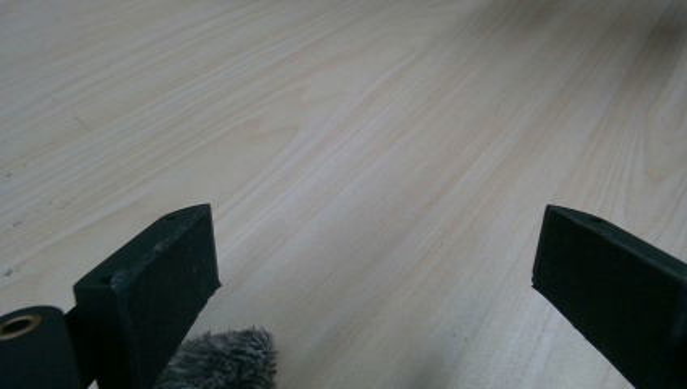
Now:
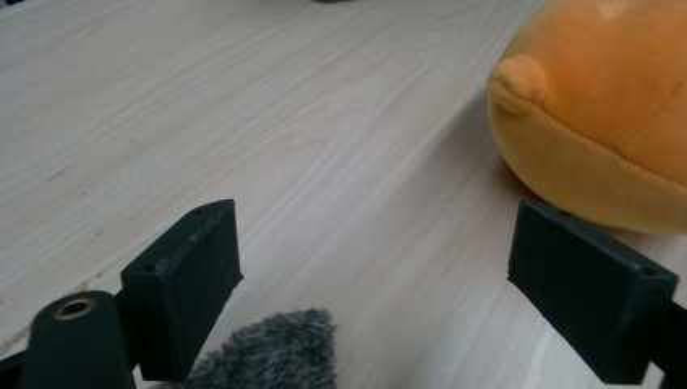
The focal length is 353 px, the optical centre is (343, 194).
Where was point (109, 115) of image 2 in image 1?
[55, 89]
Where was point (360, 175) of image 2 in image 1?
[331, 170]
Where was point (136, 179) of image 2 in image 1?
[74, 161]
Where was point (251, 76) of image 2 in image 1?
[222, 54]
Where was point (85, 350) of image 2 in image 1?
on the gripper
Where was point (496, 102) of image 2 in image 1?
moved
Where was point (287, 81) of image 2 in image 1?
[261, 62]
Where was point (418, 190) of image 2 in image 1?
[396, 190]
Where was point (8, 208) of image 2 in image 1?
out of view
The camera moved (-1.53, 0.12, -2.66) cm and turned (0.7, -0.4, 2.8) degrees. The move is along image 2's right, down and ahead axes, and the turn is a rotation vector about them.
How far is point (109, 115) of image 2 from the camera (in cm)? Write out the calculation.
Same point in image 1: (55, 89)
Lens distortion: small
Without the rotation = (55, 89) rotated by (-0.7, 0.4, -2.8) degrees = (55, 108)
Parallax in x = 55 - 109 = -54 px
Pixels from centre = 55 - 343 = -288 px
Depth = (focal length · move right - pixels from centre · move ahead) / parallax = (353 · (-1.53) - (-288) · (-2.66)) / (-54) = (-540.09 - 766.08) / (-54) = -1306.17 / (-54) = 24.2 cm
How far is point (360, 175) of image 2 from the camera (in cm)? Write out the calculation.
Same point in image 1: (331, 170)
Lens distortion: small
Without the rotation = (331, 170) rotated by (-0.7, 0.4, -2.8) degrees = (332, 175)
Parallax in x = 332 - 360 = -28 px
Pixels from centre = 332 - 343 = -11 px
Depth = (focal length · move right - pixels from centre · move ahead) / parallax = (353 · (-1.53) - (-11) · (-2.66)) / (-28) = (-540.09 - 29.26) / (-28) = -569.35 / (-28) = 20.3 cm
